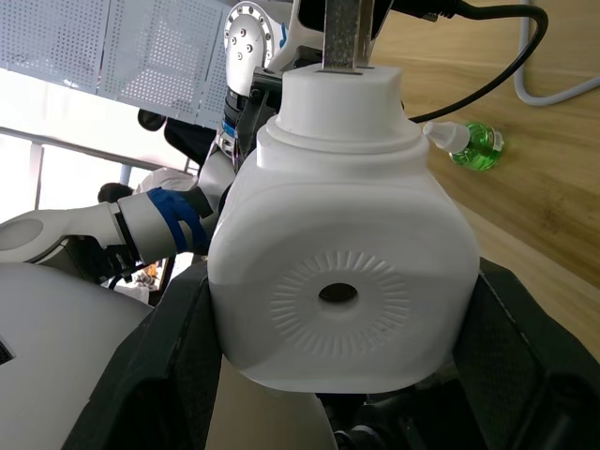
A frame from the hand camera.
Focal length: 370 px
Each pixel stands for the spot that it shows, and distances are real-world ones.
> How far does the spot at pixel (296, 227) sit from the spot at pixel (296, 314)? Round it.
Around 2 cm.
> How far does the spot at pixel (142, 257) sit from the spot at pixel (541, 114)? Round it.
Around 37 cm.
> How far does the spot at pixel (29, 223) sit from the spot at pixel (445, 241)? Round it.
Around 33 cm.
